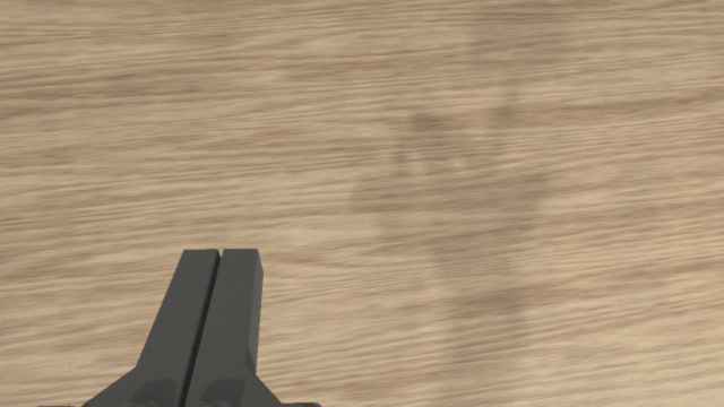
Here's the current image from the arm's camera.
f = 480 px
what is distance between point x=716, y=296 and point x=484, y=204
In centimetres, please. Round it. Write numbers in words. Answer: Twenty-two centimetres.
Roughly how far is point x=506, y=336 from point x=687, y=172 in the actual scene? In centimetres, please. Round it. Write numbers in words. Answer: Twenty-four centimetres.
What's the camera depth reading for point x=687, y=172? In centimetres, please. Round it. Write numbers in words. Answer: Forty-five centimetres.
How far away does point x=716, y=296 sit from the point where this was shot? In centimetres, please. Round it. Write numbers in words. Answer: Forty-three centimetres.
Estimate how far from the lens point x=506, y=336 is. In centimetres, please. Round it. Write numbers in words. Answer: Forty centimetres.
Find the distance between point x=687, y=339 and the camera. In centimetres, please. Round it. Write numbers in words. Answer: Forty-one centimetres.
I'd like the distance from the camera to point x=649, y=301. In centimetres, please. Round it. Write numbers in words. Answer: Forty-two centimetres.
